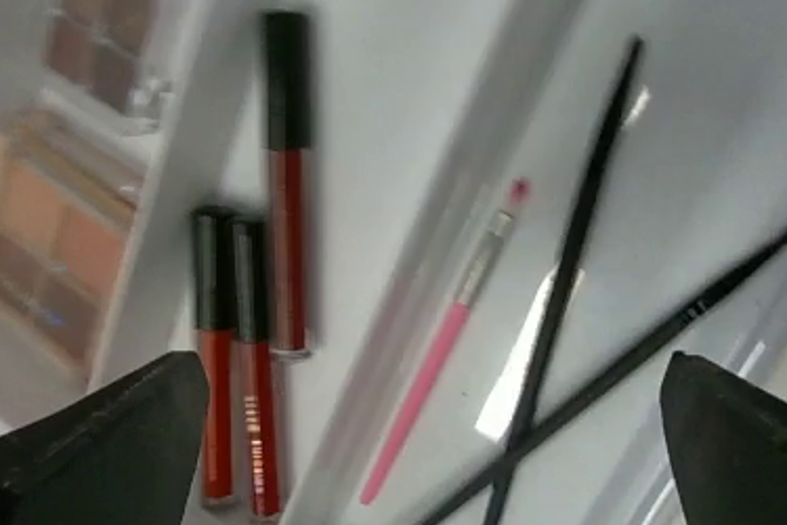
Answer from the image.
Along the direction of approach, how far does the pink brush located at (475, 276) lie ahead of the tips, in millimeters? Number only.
65

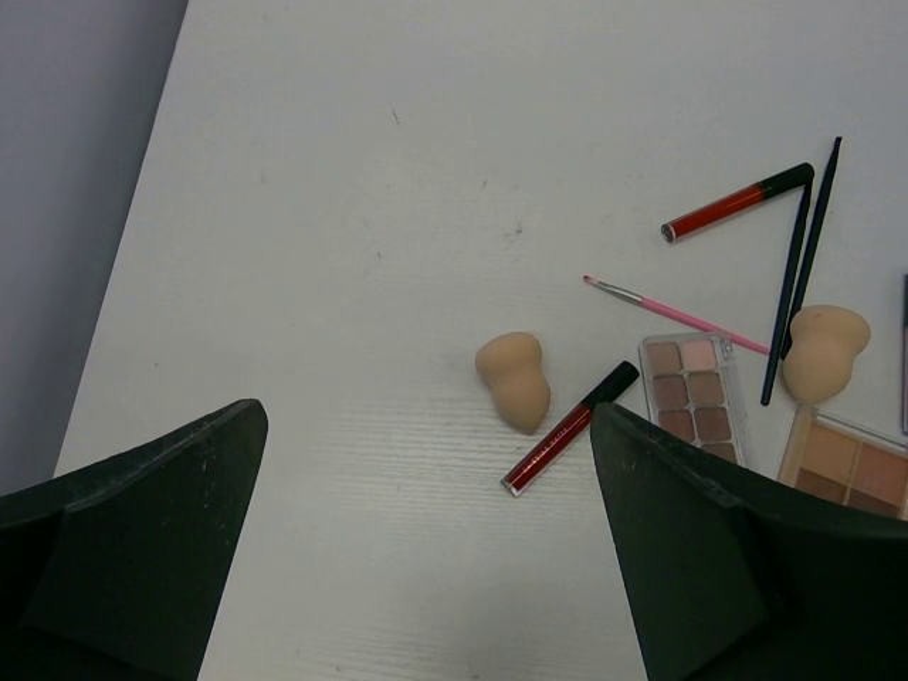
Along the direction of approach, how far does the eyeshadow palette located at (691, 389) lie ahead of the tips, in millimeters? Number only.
107

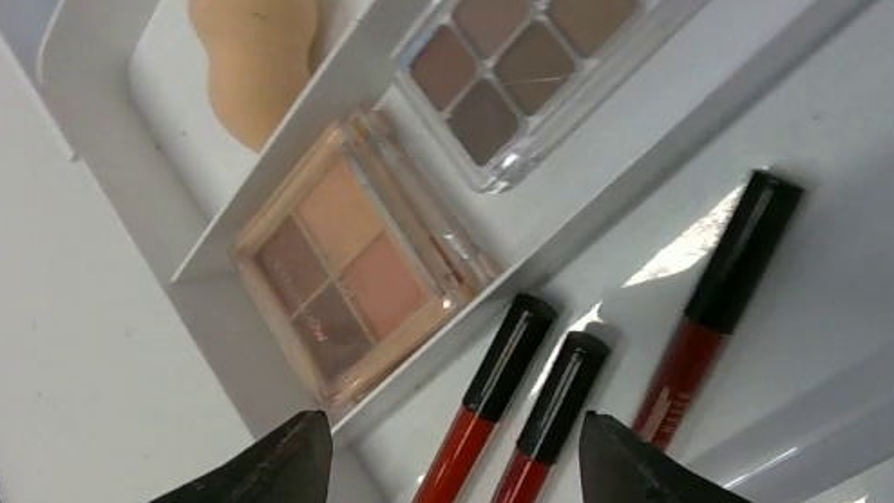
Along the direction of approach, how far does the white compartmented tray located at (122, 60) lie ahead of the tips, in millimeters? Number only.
184

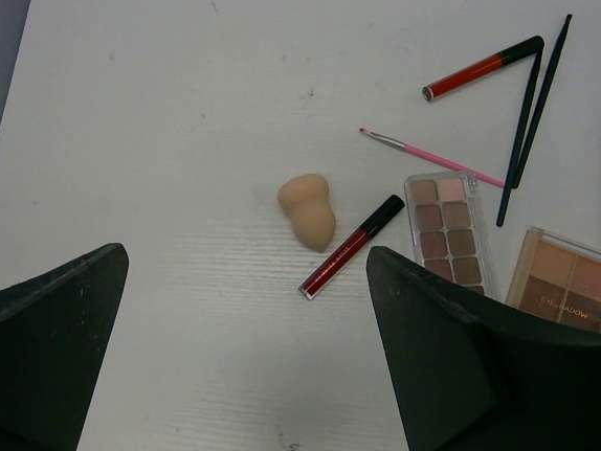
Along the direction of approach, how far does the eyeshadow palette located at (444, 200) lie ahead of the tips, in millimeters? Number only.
121

